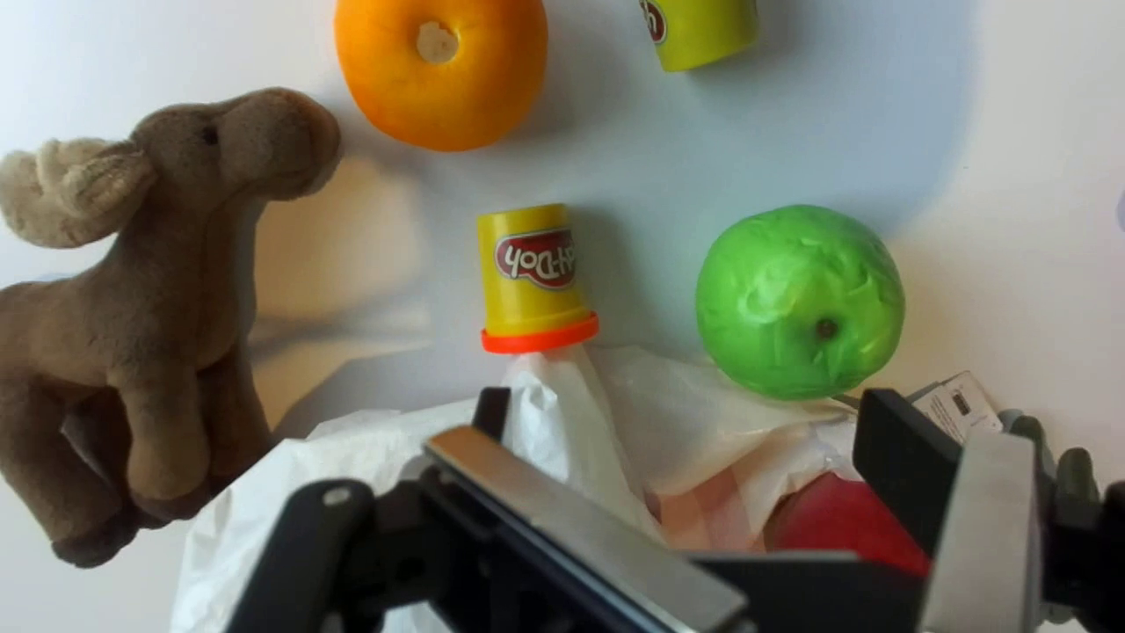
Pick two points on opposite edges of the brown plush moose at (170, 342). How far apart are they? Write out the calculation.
True size: about 17.5 cm
Endpoints: (170, 106), (170, 521)
Apparent size = 521 - 106 = 415 px
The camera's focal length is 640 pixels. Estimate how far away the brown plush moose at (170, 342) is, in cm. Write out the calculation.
Distance = focal length * true size / apparent size = 640 * 17.5 / 415 = 27.0 cm
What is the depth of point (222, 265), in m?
0.271
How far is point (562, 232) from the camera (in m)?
0.259
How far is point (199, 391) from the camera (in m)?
0.285
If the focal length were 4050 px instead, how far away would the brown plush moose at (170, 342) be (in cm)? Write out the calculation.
Distance = focal length * true size / apparent size = 4050 * 17.5 / 415 = 170.8 cm
